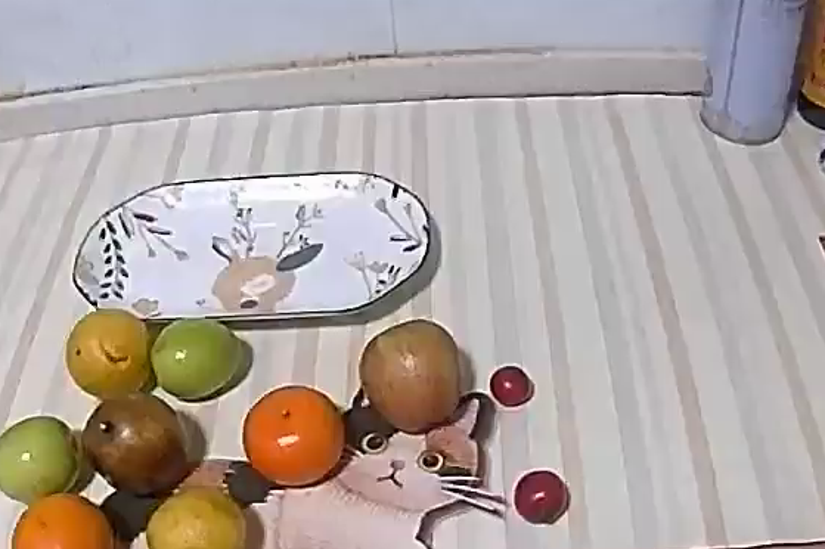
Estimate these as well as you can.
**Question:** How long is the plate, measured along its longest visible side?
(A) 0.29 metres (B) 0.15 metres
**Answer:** (A) 0.29 metres

